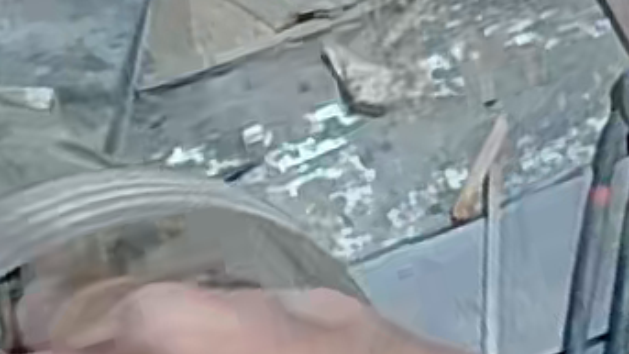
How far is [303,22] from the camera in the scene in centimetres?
84.6

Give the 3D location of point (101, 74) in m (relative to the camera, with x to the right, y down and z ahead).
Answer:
(-0.141, -0.068, 0.768)

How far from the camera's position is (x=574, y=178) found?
2.541 ft

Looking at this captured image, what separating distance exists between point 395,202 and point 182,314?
640mm

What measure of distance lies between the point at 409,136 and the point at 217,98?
139mm

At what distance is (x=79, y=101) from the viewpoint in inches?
29.62

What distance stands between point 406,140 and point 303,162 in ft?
0.241

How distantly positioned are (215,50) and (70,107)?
5.22 inches

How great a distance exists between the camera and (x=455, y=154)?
800 mm

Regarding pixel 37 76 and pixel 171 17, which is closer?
pixel 37 76

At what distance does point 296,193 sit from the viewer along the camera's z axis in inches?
31.11

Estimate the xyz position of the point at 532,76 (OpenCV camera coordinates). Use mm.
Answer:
(158, -73, 835)

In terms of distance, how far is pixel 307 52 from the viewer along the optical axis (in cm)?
83.6

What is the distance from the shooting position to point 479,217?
0.776 m

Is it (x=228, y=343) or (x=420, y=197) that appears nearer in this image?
(x=228, y=343)

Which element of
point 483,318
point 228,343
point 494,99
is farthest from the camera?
point 494,99

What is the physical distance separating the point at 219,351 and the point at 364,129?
26.43 inches

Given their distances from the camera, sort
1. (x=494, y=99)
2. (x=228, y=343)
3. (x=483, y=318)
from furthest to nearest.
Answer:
(x=494, y=99) → (x=483, y=318) → (x=228, y=343)

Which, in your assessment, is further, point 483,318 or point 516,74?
point 516,74

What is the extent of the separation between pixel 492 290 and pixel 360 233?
0.095m

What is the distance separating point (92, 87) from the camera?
0.761m

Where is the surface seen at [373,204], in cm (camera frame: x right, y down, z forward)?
(4.0, 1.9, 78.7)

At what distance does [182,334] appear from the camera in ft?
0.484
